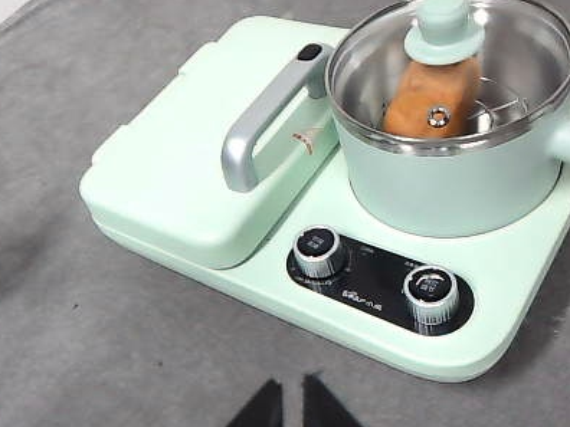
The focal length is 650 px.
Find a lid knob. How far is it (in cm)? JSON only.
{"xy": [445, 35], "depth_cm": 39.8}
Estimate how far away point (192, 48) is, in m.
0.767
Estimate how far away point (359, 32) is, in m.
0.453
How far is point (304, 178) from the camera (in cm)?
49.4
